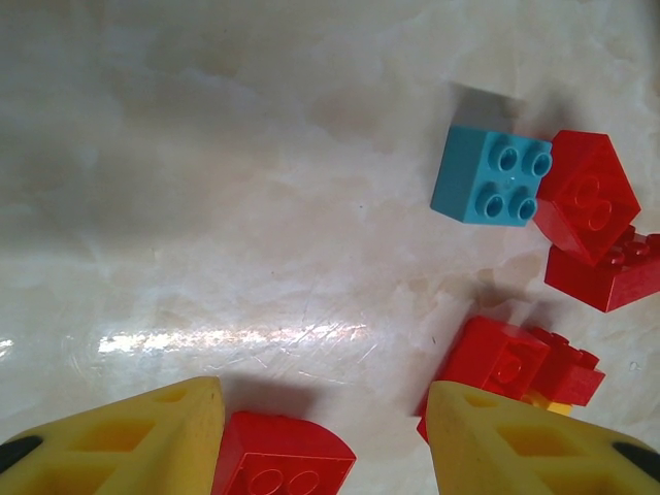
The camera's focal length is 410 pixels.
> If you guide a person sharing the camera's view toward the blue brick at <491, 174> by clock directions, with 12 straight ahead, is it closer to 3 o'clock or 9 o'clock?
3 o'clock
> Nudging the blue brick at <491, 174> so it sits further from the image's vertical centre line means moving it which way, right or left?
right
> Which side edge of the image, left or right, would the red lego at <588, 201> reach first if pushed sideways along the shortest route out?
right
